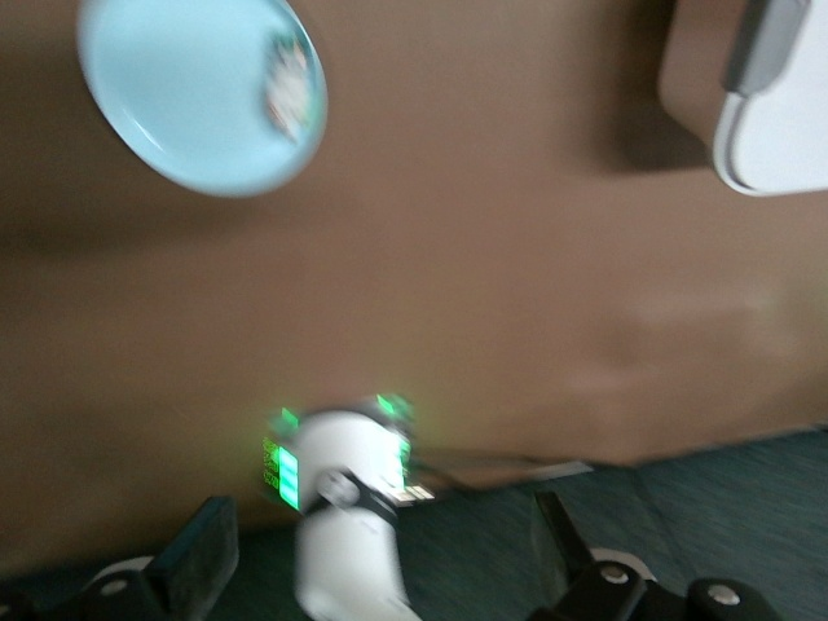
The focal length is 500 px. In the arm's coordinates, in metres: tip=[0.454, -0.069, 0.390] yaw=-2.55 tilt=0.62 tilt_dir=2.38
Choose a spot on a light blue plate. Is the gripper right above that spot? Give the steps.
Light blue plate: pixel (176, 70)
Where the gripper would land: (339, 118)
Error right in the picture ≈ -0.131 m
Error up in the picture ≈ 0.051 m
Picture right, in the arm's axes = (cos(yaw), sin(yaw)) = (cos(-2.55), sin(-2.55)) = (-0.830, -0.558)
Picture up, in the arm's axes = (-sin(yaw), cos(yaw)) = (0.558, -0.830)
Move = error right × picture right + error up × picture up = -0.131 × (-0.830, -0.558) + 0.051 × (0.558, -0.830) = (0.137, 0.031) m
Goal = tip + move = (0.454, -0.069) + (0.137, 0.031) = (0.591, -0.038) m
Length of the move = √(0.137² + 0.031²) = 0.140 m
Lined up (within 0.02 m)? 0.140 ≥ 0.02, so no
